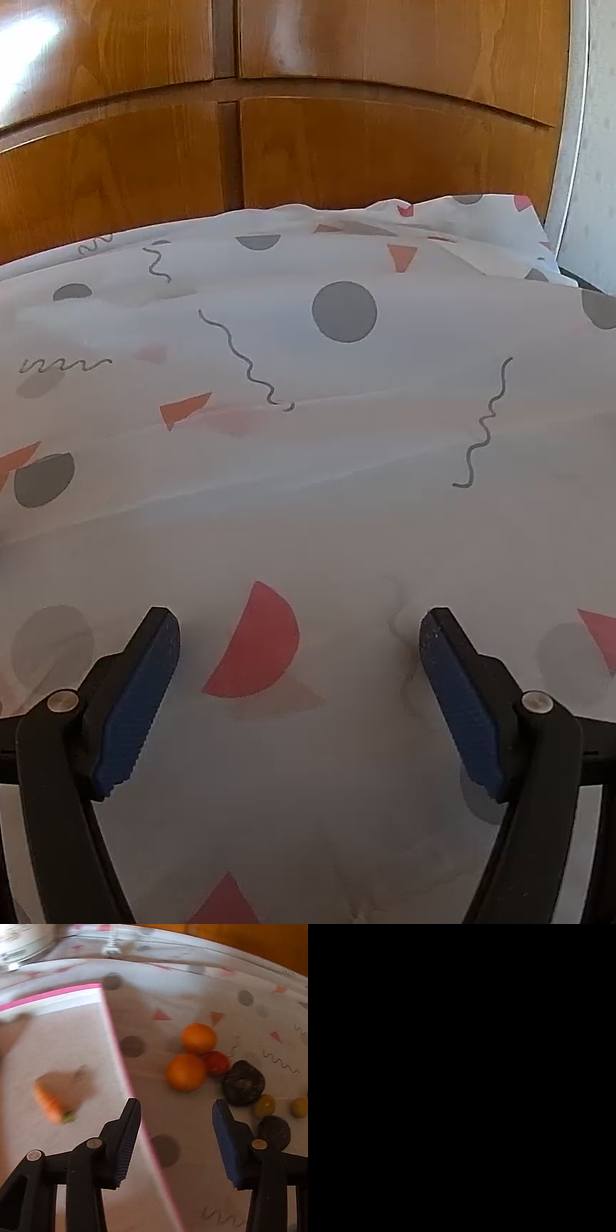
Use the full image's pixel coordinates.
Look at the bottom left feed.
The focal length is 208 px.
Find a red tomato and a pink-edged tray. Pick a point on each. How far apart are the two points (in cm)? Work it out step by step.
Red tomato: at (216, 1064), depth ~ 22.6 cm
Pink-edged tray: at (81, 1050), depth ~ 21.6 cm
Offset across the image ~ 15.1 cm
Depth offset = 22.6 - 21.6 = 1.0 cm
Distance = sqrt(offset across the image**2 + depth offset**2) = sqrt(15.1**2 + 1.0**2) = 15.1 cm
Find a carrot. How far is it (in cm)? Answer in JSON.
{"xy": [51, 1103], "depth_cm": 15.5}
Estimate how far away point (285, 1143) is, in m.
0.18
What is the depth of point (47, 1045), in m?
0.21
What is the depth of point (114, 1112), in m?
0.18
